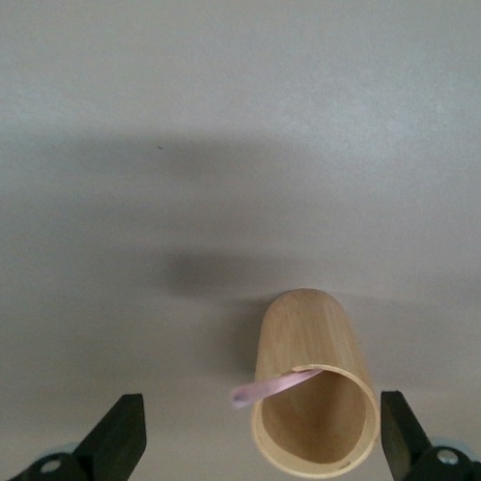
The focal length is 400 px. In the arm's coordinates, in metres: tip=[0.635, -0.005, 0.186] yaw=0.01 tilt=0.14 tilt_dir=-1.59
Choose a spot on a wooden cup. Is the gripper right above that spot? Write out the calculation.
Wooden cup: at (316, 429)
Going straight down, the gripper lands at: (276, 266)
Error right in the image ≈ 0.030 m
Error up in the image ≈ -0.103 m
Image right, in the arm's axes = (cos(yaw), sin(yaw)) = (cos(0.01), sin(0.01)) = (1.000, 0.010)
Image up, in the arm's axes = (-sin(yaw), cos(yaw)) = (-0.010, 1.000)
Move = error right * image right + error up * image up = 0.030 * (1.000, 0.010) + (-0.103) * (-0.010, 1.000) = (0.031, -0.103) m
New position = tip + move = (0.635, -0.005) + (0.031, -0.103) = (0.666, -0.108) m
Distance to move = sqrt(0.031^2 + (-0.103)^2) = 0.108 m
Lined up (within 0.02 m)? 0.108 >= 0.02, so no
